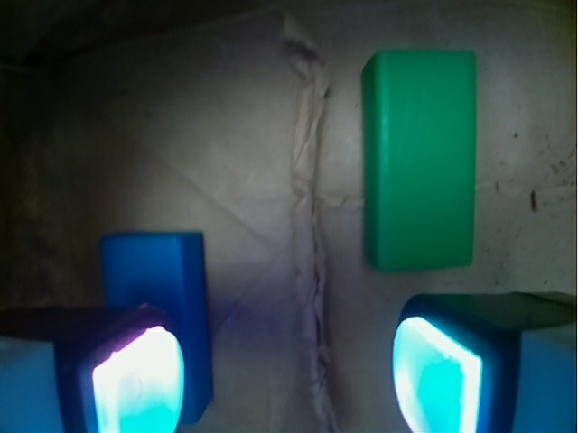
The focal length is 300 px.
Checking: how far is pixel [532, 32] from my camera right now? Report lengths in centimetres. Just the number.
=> 9.2
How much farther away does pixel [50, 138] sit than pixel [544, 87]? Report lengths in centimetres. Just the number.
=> 2.1
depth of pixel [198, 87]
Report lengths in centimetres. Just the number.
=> 10.9
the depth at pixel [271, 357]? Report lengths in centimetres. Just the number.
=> 11.0
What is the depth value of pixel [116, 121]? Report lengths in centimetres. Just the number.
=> 11.2
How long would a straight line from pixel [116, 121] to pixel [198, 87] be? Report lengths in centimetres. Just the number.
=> 3.5
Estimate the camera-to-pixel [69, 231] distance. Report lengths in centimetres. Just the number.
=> 11.7
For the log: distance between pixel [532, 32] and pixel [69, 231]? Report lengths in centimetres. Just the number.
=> 19.1
